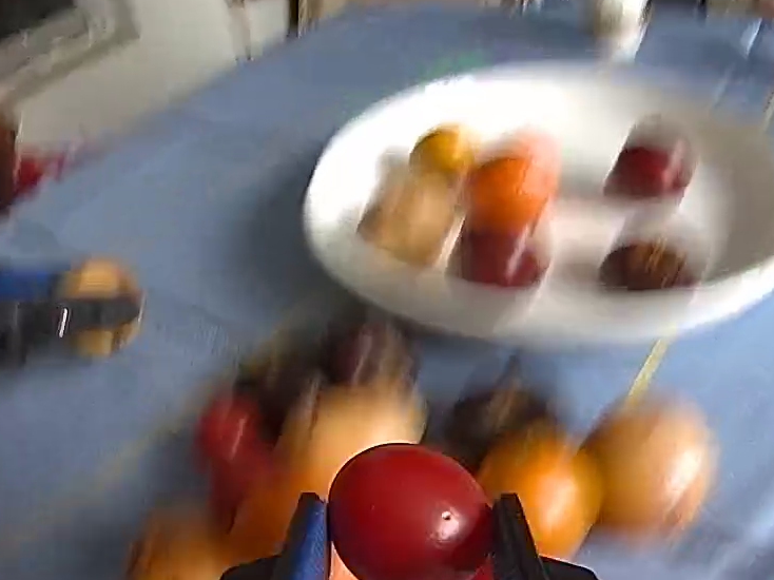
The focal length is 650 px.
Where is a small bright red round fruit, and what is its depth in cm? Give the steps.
Location: (405, 513)
Edges: (342, 468), (473, 573)
Size in pixels = √((473 − 342)² + (573 − 468)²) = 168 px
Physical size ≈ 3.2 cm
Depth = focal length × physical size / size in pixels = 650 × 3.2 / 168 = 12.4 cm
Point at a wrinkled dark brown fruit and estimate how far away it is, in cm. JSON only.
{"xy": [645, 265], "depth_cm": 25.4}
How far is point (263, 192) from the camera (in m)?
0.417
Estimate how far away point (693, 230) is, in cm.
30.7
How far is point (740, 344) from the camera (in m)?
0.253
